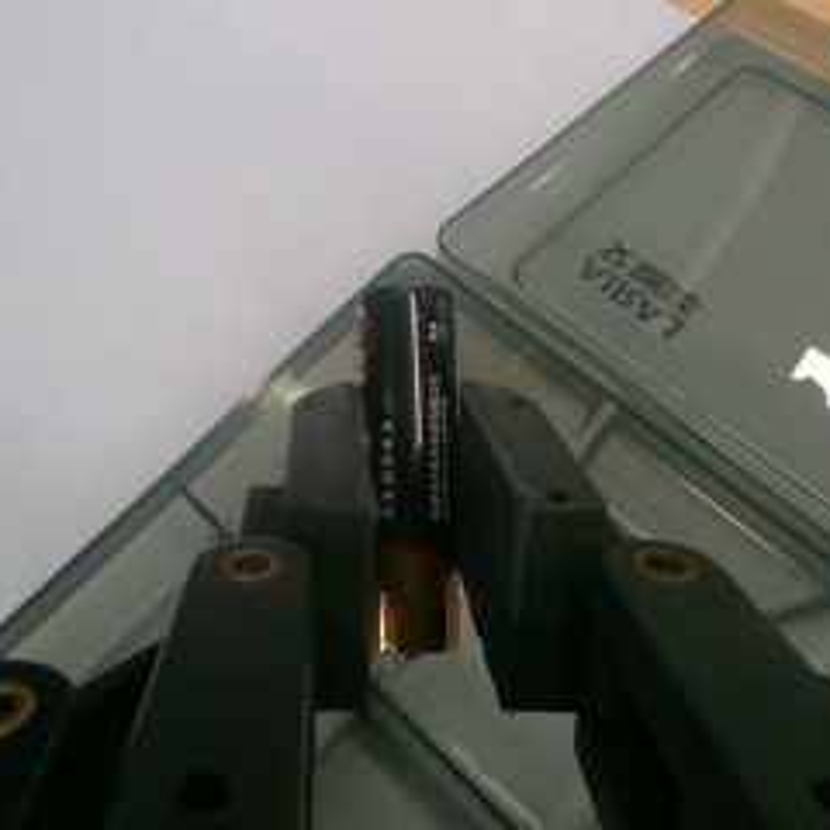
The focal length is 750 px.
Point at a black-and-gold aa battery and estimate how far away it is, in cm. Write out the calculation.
Location: (406, 323)
Endpoints: (405, 285), (420, 651)
Span in pixels = √((420 − 405)² + (651 − 285)²) = 366 px
Physical span ≈ 4.7 cm
Depth = focal length × physical span ÷ span in pixels = 750 × 4.7 ÷ 366 = 9.6 cm
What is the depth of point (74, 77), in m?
0.232
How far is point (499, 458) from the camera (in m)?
0.084
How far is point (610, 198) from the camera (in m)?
0.181
